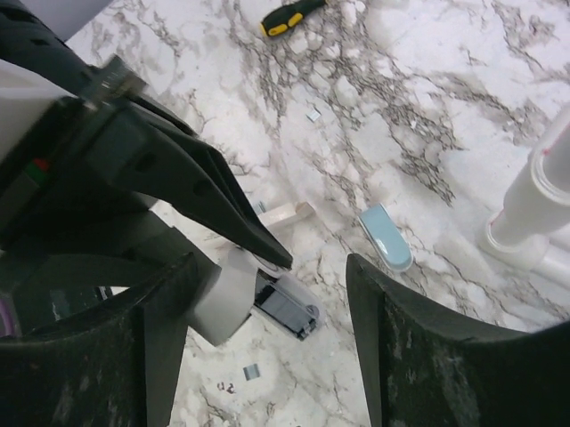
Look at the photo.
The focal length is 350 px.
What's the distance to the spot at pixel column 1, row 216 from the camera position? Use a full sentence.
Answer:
The spot at pixel column 1, row 216 is at a depth of 4.1 in.
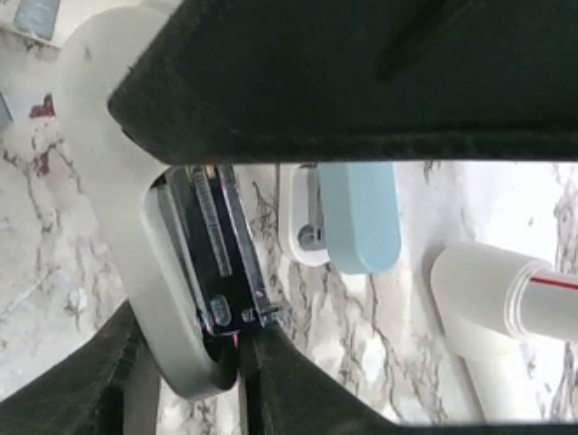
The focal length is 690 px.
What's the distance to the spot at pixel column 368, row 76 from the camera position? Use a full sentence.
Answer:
The spot at pixel column 368, row 76 is at a depth of 3.1 in.
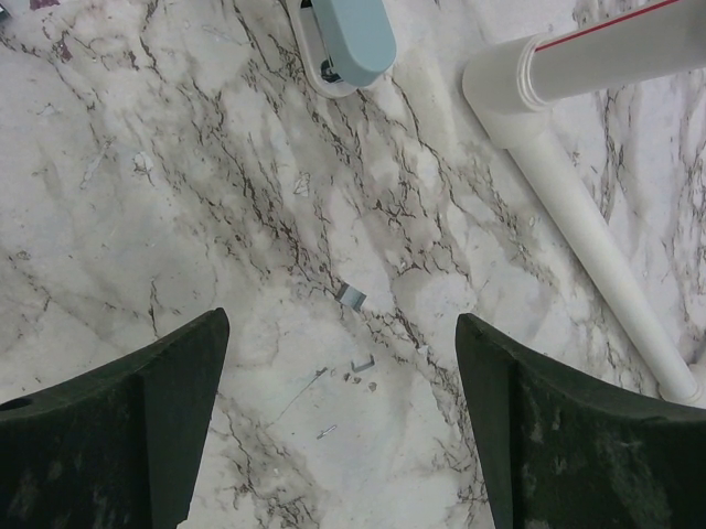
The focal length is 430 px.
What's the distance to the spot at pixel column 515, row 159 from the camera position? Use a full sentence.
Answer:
The spot at pixel column 515, row 159 is at a depth of 9.7 in.
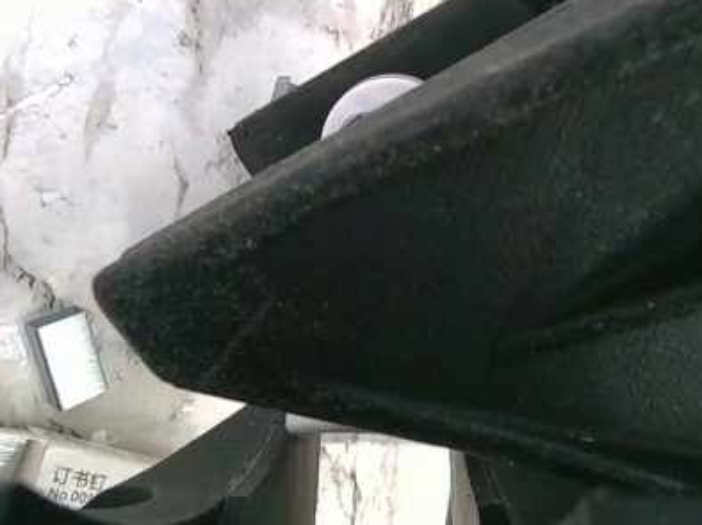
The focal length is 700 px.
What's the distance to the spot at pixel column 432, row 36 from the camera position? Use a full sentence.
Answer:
The spot at pixel column 432, row 36 is at a depth of 5.3 in.
